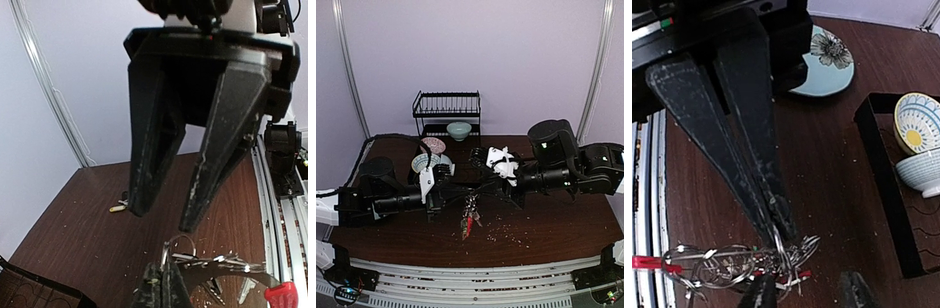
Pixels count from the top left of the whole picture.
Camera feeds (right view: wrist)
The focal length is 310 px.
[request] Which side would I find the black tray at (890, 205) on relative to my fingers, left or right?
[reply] right
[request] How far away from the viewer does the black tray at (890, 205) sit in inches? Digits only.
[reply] 16.2
